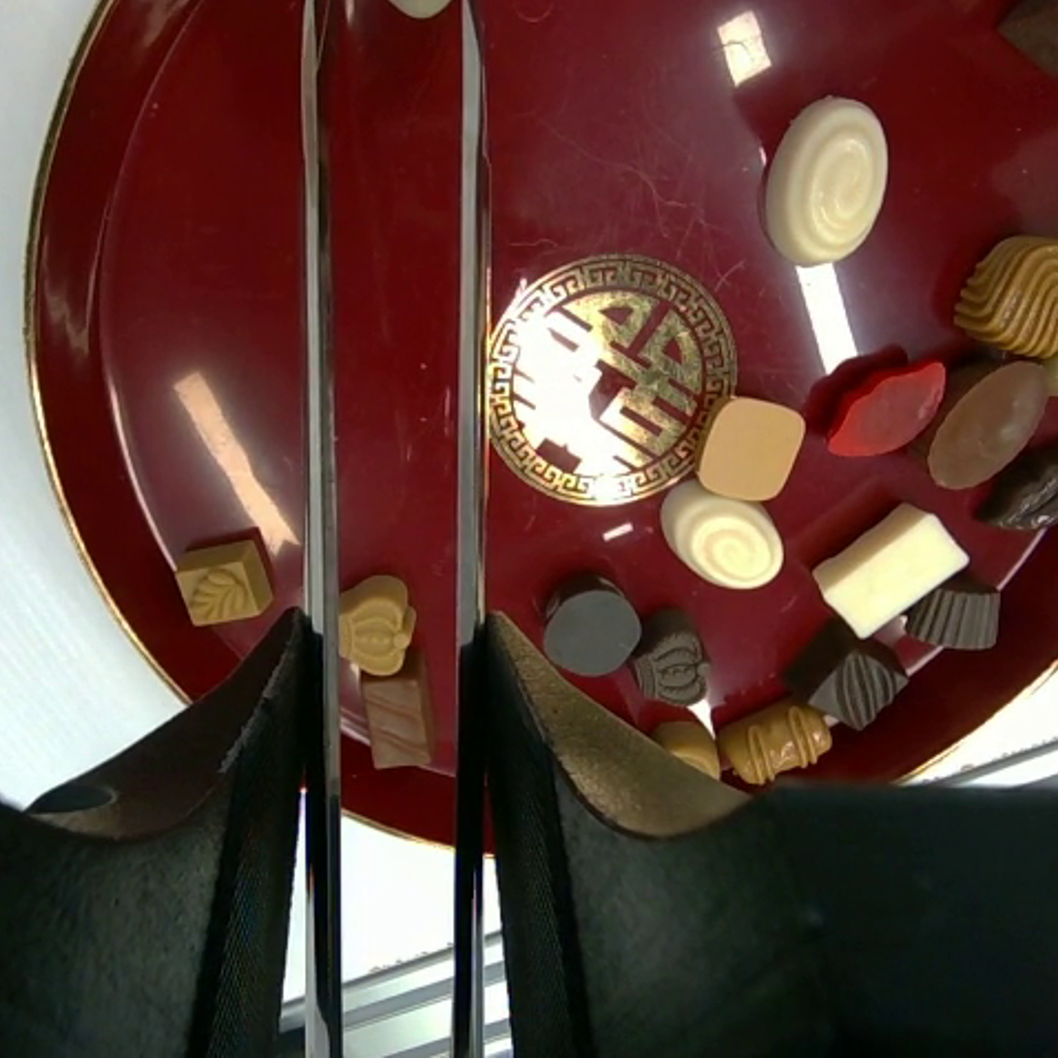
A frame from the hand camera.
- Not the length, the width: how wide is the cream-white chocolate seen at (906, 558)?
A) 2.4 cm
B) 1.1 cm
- A
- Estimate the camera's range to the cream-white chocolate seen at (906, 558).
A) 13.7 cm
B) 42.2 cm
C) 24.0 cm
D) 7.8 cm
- C
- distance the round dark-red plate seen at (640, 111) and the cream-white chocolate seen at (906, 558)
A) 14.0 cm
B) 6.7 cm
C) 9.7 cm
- A
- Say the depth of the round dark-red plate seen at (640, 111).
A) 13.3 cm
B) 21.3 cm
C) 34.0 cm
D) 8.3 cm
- B
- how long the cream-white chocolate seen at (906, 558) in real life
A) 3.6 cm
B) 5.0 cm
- A
